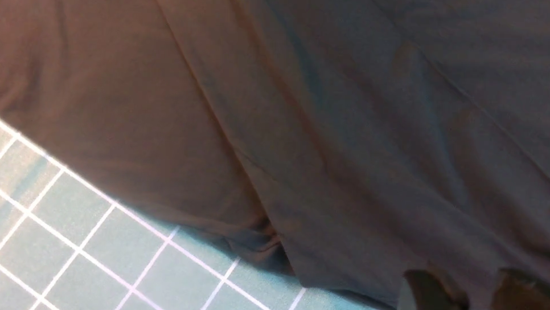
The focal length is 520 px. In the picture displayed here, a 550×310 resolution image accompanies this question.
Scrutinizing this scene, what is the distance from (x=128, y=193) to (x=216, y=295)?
0.10 meters

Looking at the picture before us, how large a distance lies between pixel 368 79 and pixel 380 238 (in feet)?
0.41

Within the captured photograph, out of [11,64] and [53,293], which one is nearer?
[53,293]

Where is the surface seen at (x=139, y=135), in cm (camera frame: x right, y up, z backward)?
(-10.5, 1.5, -39.8)

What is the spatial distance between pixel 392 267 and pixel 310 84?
15.1 centimetres

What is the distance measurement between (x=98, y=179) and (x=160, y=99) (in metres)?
0.08

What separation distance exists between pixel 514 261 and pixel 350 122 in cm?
14.9

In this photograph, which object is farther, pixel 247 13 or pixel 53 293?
pixel 247 13

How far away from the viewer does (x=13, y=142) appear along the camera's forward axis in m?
0.40

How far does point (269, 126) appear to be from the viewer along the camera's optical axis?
394mm

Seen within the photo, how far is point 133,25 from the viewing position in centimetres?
43.4

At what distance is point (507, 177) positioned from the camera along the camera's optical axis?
36.9 centimetres

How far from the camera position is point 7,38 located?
1.434 ft

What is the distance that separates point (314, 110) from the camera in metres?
0.40

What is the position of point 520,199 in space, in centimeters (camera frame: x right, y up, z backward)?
(17.1, -3.1, -36.3)

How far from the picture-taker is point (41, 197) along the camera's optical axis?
0.39m

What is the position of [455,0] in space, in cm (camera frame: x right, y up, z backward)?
(14.5, 12.4, -42.3)

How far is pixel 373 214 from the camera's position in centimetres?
36.5

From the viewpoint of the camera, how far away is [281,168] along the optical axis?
0.38 meters

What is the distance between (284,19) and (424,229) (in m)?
0.20
